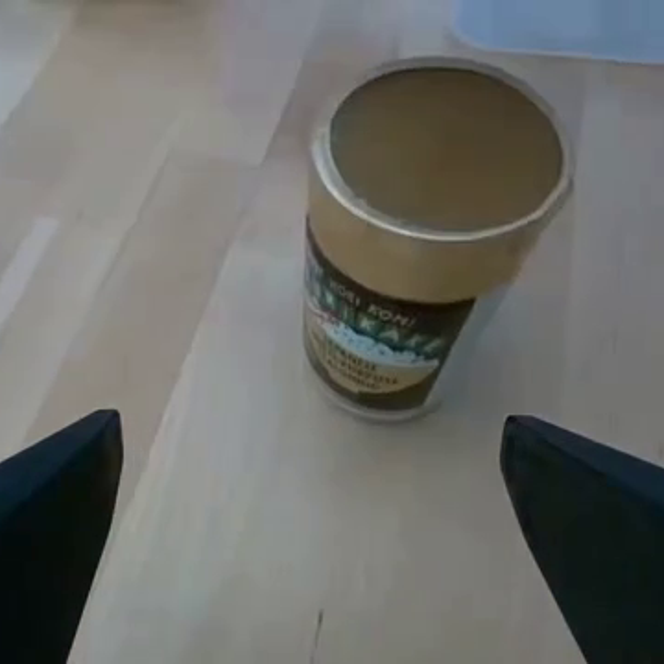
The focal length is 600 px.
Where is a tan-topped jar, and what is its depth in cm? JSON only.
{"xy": [441, 150], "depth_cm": 13.9}
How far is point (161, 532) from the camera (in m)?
0.21
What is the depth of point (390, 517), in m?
0.20
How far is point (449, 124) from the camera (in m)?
0.14
